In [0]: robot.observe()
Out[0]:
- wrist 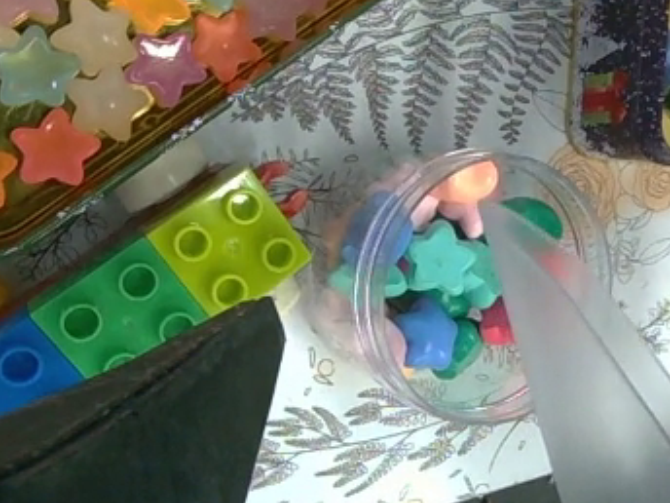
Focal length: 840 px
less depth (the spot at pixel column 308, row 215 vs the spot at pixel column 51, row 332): the spot at pixel column 51, row 332
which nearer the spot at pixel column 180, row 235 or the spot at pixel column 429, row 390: the spot at pixel column 180, row 235
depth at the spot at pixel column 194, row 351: 12.2 centimeters
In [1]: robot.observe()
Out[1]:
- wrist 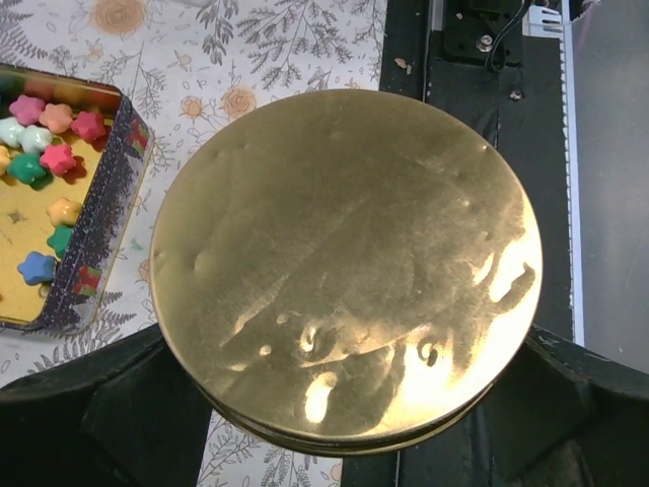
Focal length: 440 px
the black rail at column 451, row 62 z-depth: 37.6 centimeters
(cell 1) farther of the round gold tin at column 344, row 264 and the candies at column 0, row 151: the candies
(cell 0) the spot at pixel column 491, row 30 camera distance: 30.2 centimeters
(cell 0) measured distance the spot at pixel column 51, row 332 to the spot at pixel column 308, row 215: 9.4 centimeters
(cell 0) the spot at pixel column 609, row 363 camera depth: 17.4 centimeters
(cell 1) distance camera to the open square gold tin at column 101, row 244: 31.3 centimeters
